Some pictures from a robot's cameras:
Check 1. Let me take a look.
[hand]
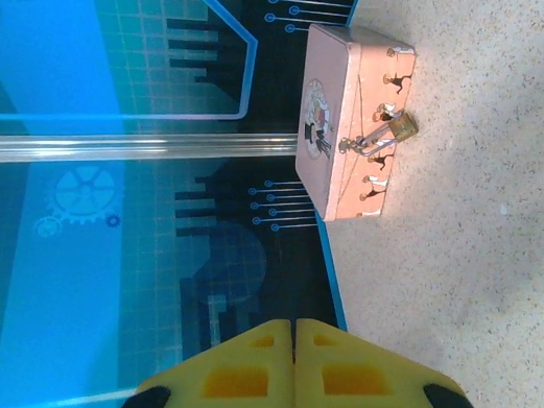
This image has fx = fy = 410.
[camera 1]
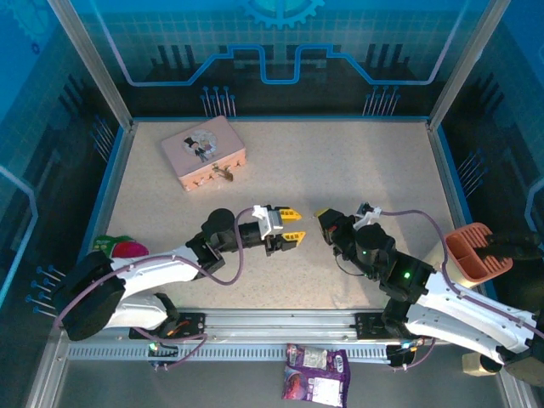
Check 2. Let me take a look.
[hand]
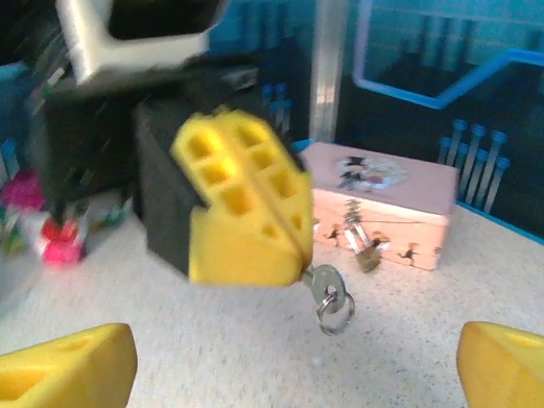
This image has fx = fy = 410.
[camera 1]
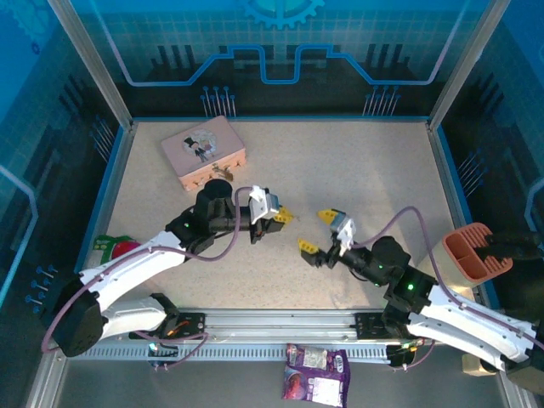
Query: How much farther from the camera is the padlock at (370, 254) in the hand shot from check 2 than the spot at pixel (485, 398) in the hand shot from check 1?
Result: 15.1cm.
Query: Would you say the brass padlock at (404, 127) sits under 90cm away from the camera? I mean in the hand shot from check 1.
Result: Yep.
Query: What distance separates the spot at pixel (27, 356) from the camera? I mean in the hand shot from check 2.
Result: 7.7cm.
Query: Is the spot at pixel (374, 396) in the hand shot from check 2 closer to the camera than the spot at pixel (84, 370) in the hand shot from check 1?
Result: Yep.
